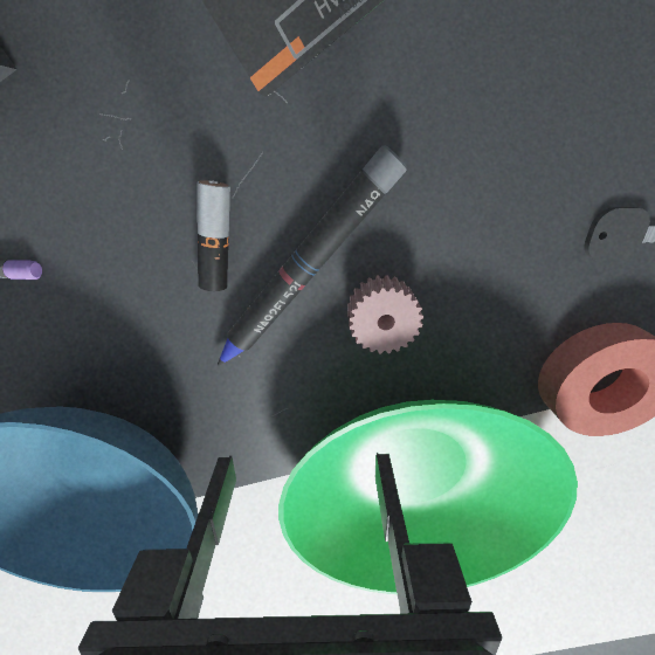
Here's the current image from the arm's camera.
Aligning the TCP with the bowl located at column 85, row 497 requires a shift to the left.
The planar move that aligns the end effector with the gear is 36 millimeters to the right and 47 millimeters up.
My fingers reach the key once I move 153 millimeters to the right, 79 millimeters up and 69 millimeters forward.
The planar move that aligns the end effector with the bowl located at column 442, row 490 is 96 millimeters to the right and 109 millimeters down.
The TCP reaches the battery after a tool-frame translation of 43 millimeters to the left, 81 millimeters up and 61 millimeters forward.
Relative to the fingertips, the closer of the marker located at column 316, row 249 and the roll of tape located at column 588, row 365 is the marker.
